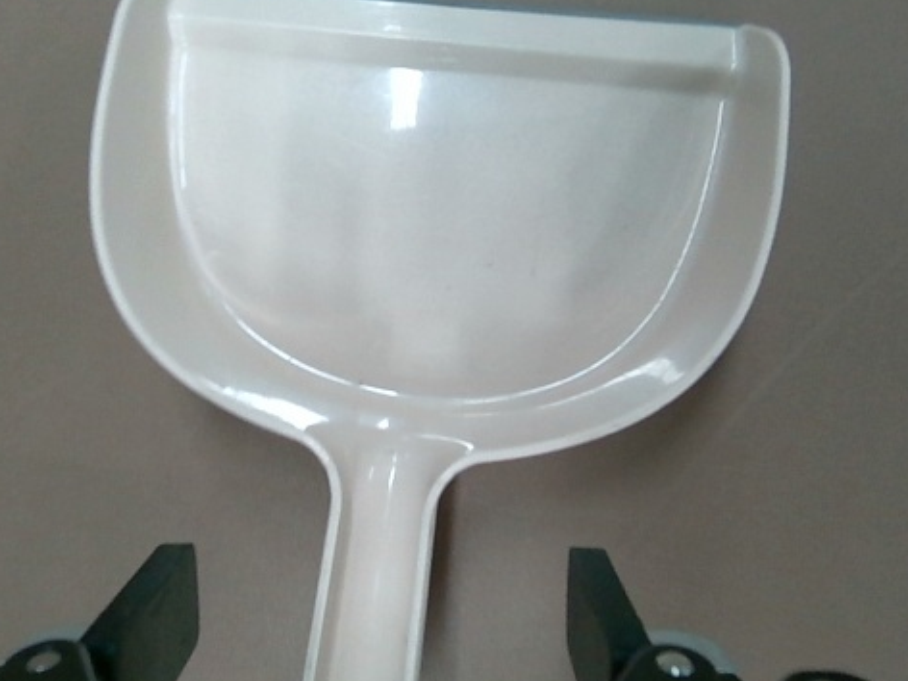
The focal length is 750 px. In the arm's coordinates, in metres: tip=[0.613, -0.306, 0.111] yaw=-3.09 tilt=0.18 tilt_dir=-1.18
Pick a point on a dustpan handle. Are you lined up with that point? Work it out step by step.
Dustpan handle: at (379, 589)
Going straight down, the gripper lands at: (404, 544)
Error right in the picture ≈ -0.007 m
Error up in the picture ≈ -0.013 m
Picture right, in the arm's axes = (cos(yaw), sin(yaw)) = (cos(-3.09), sin(-3.09)) = (-0.999, -0.052)
Picture up, in the arm's axes = (-sin(yaw), cos(yaw)) = (0.052, -0.999)
Move = error right × picture right + error up × picture up = -0.007 × (-0.999, -0.052) + (-0.013) × (0.052, -0.999) = (0.006, 0.013) m
Target = tip + move = (0.613, -0.306) + (0.006, 0.013) = (0.619, -0.293) m
Length of the move = √(0.006² + 0.013²) = 0.014 m
Lined up (within 0.02 m)? 0.014 < 0.02, so yes
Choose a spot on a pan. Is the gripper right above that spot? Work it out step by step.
Pan: at (443, 214)
Going straight down, the gripper lands at: (404, 544)
Error right in the picture ≈ 0.012 m
Error up in the picture ≈ 0.109 m
Picture right, in the arm's axes = (cos(yaw), sin(yaw)) = (cos(-3.09), sin(-3.09)) = (-0.999, -0.052)
Picture up, in the arm's axes = (-sin(yaw), cos(yaw)) = (0.052, -0.999)
Move = error right × picture right + error up × picture up = 0.012 × (-0.999, -0.052) + 0.109 × (0.052, -0.999) = (-0.006, -0.110) m
Target = tip + move = (0.613, -0.306) + (-0.006, -0.110) = (0.607, -0.416) m
Length of the move = √((-0.006)² + (-0.110)²) = 0.110 m
Lined up (within 0.02 m)? 0.110 ≥ 0.02, so no
